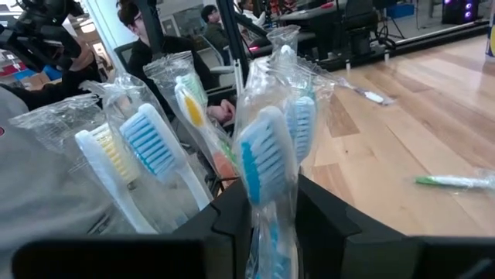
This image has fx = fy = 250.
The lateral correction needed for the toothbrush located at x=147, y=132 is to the left.
